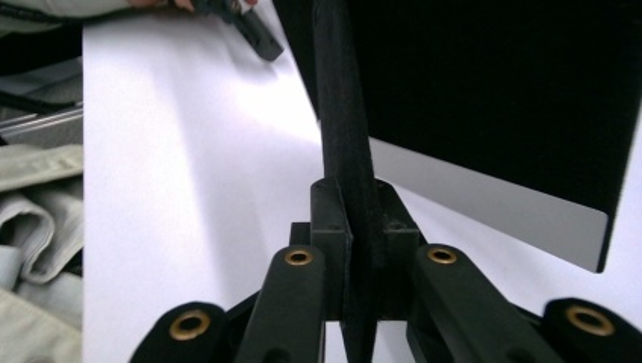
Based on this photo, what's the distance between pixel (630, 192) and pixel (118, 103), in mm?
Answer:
369
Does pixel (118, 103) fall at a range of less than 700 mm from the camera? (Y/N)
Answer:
Y
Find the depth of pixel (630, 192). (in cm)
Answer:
20
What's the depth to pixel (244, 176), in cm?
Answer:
22
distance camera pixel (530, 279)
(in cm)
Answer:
18
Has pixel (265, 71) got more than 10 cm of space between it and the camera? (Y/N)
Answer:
Y
